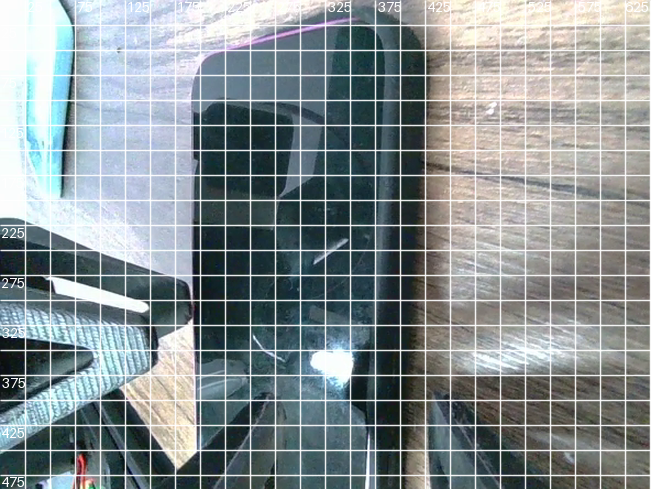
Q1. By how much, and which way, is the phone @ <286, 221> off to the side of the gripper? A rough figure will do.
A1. left: 2 cm

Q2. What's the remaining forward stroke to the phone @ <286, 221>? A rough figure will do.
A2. around 3 cm

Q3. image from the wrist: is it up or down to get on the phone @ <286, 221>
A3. up

